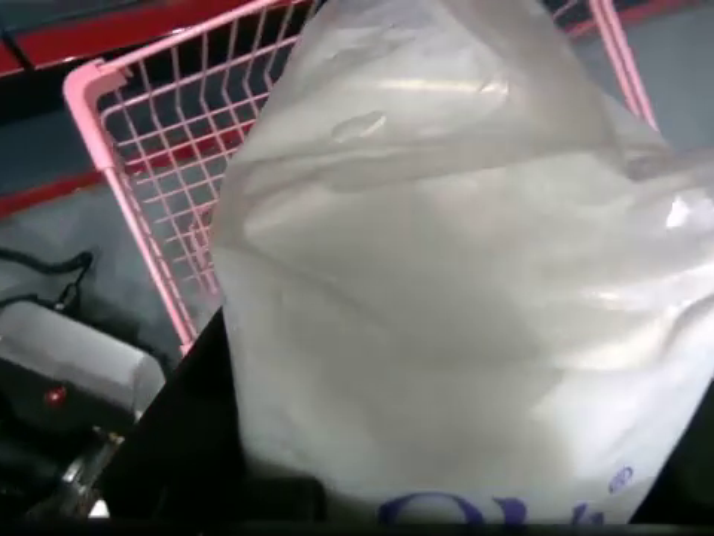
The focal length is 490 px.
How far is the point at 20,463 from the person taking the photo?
0.857 m

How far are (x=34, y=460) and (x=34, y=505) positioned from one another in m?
0.075

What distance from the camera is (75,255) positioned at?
3.328 feet

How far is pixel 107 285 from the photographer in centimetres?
102.7

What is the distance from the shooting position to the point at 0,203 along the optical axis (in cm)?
96.5

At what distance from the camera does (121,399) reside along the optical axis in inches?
33.52

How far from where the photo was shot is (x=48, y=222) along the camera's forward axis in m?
1.005

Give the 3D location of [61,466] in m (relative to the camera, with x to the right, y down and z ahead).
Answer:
(-0.509, 0.344, 0.874)

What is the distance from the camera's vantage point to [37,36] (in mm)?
600

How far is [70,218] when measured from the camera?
1.010 meters

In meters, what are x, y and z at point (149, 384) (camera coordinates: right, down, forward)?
(-0.353, 0.201, 0.858)

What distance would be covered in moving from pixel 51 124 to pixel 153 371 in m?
0.508

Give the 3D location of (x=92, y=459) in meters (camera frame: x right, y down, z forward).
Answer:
(-0.460, 0.335, 0.881)

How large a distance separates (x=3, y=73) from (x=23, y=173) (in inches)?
15.68

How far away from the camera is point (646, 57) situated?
1.379 m
